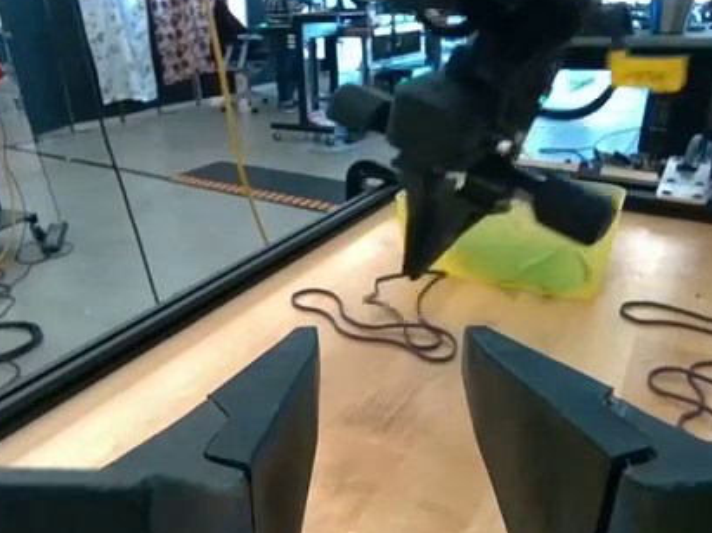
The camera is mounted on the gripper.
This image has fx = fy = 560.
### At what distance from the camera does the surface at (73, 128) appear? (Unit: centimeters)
475.6

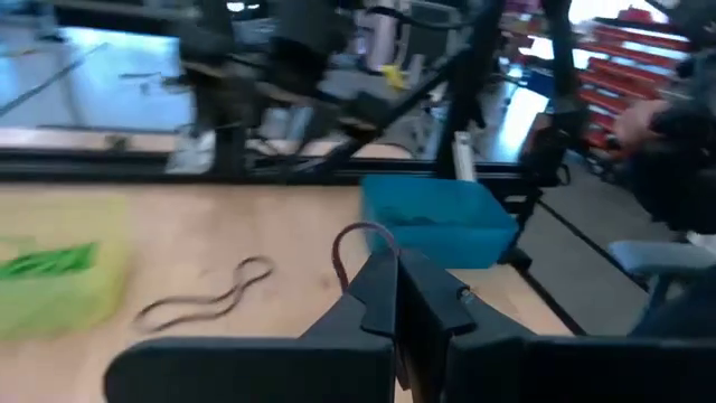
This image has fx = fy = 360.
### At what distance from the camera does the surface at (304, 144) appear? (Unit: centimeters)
31.7

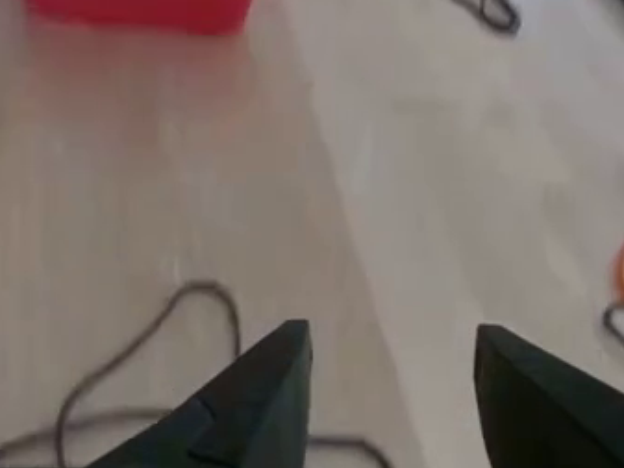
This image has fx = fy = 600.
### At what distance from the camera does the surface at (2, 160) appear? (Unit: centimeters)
24.6

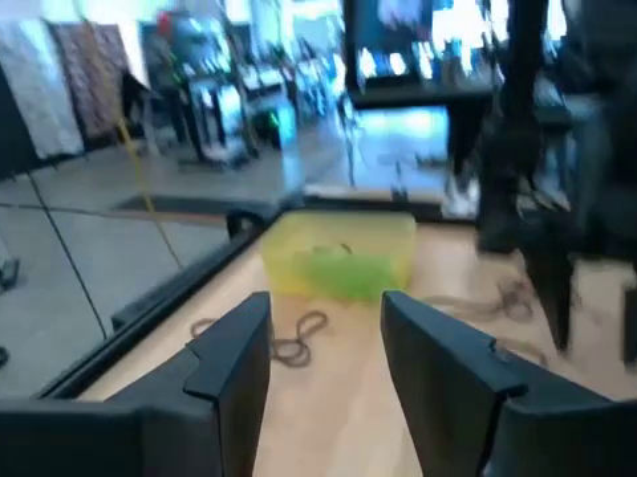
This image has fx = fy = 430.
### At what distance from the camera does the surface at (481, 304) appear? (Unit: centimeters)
50.5

